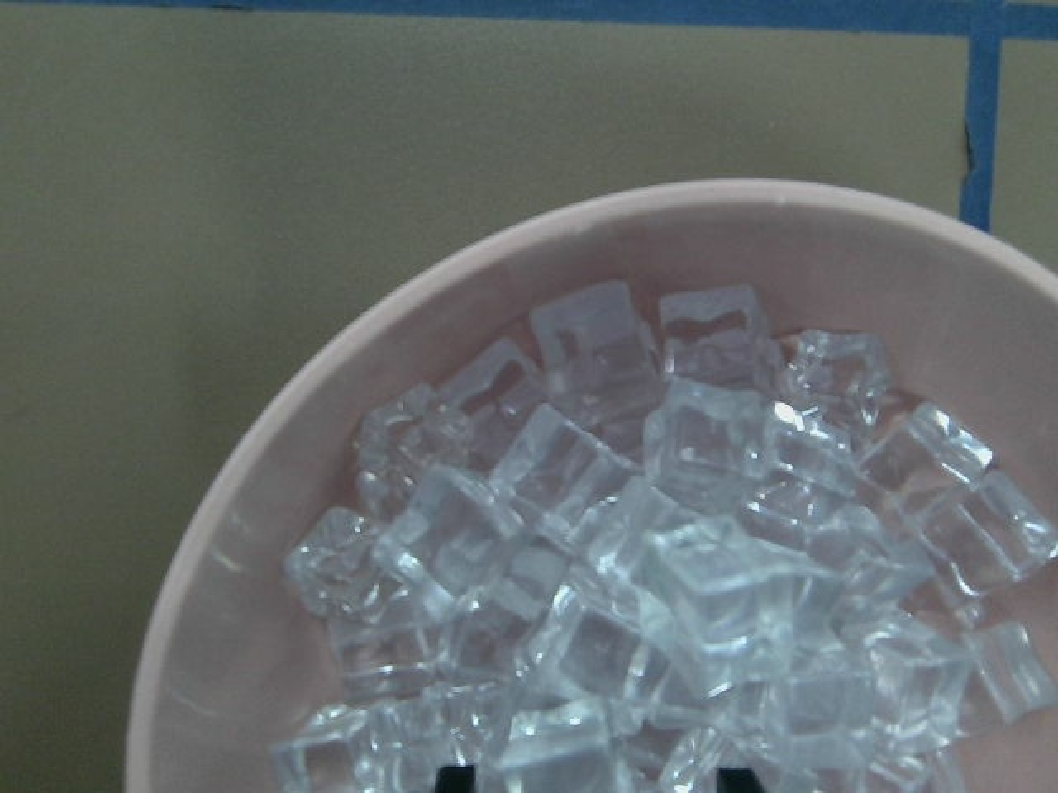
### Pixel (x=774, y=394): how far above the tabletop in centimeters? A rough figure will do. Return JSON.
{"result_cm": 5}

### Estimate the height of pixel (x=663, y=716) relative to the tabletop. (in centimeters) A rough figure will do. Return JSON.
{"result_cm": 6}

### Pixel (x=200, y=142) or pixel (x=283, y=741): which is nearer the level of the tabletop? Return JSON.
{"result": "pixel (x=200, y=142)"}

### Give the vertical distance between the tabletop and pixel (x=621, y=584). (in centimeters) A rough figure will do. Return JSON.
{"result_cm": 6}

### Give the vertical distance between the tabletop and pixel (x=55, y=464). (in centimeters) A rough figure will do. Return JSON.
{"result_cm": 0}

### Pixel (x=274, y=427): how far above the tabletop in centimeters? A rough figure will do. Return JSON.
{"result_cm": 10}

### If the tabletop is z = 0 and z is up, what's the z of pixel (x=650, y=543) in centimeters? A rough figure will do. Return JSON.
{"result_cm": 6}

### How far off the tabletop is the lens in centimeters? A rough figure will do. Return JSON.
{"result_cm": 22}

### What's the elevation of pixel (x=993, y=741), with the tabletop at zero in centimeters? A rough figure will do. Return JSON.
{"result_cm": 5}

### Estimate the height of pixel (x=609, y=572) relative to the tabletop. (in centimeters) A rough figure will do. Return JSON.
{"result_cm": 6}

